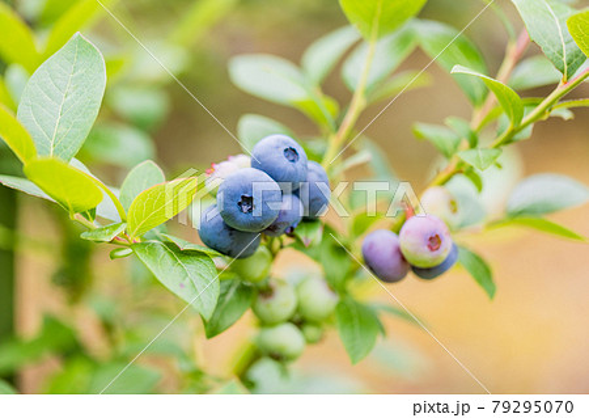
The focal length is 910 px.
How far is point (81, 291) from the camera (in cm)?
36.0
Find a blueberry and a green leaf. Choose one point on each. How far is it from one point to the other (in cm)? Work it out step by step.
Blueberry: at (249, 199), depth ≈ 20.7 cm
Green leaf: at (64, 98), depth ≈ 20.7 cm
Difference in the image plane ≈ 4.8 cm
Depth difference = 20.7 − 20.7 = 0.0 cm
Straight-line distance = √(difference in the image plane² + depth difference²) = √(4.8² + 0.0²) = 4.8 cm
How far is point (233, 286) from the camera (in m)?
0.238
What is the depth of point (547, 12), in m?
0.227
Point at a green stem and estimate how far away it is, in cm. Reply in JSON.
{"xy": [354, 105], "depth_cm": 27.7}
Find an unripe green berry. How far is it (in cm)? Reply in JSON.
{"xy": [282, 341], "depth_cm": 25.2}
